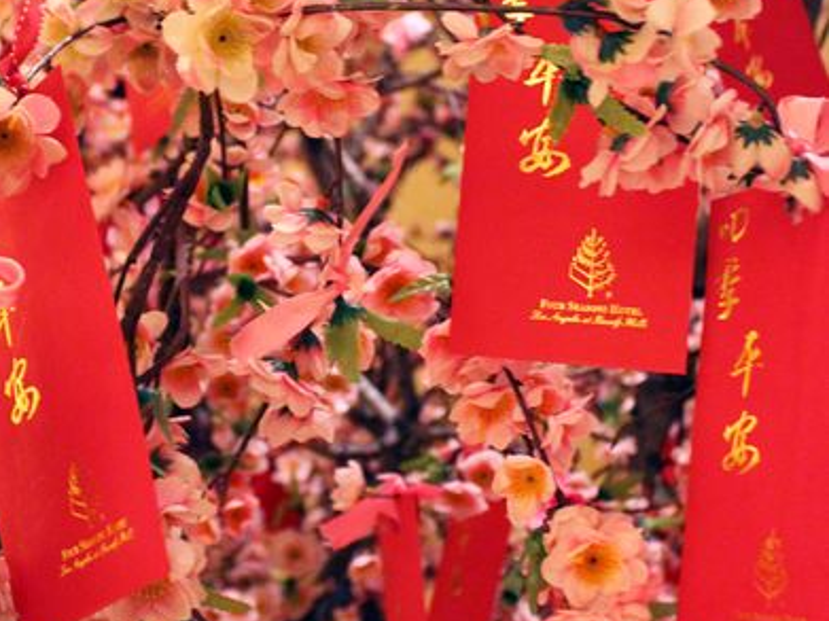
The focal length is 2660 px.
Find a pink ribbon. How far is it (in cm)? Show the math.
Position in the image: (316, 297)
Endpoints: (249, 361), (408, 149)
Span in pixels = √((408 - 249)² + (361 - 149)²) = 265 px
Real span ≈ 8.1 cm
Depth = focal length × real span / span in pixels = 2660 × 8.1 / 265 = 81.3 cm
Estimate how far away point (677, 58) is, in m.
0.739
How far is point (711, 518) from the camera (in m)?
0.808
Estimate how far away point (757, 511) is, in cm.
79.7
